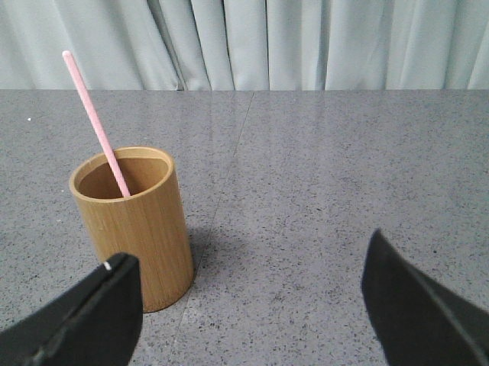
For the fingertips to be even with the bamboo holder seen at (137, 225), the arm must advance 6 inches.
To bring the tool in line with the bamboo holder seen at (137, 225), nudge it left.
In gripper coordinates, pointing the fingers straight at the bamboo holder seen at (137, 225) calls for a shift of 3 inches to the left and 3 inches down.
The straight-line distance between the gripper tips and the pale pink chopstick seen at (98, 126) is 10 inches.
